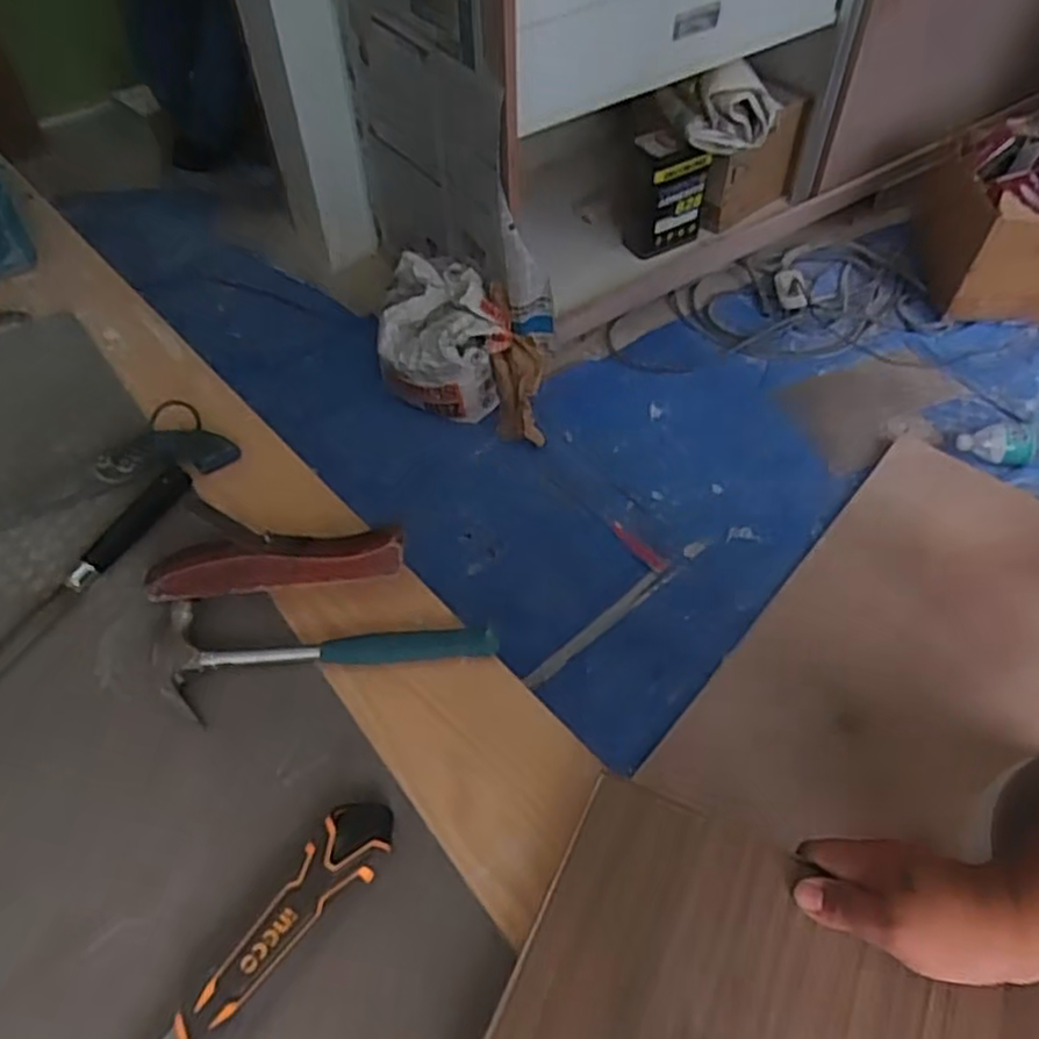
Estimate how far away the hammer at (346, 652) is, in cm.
59.0
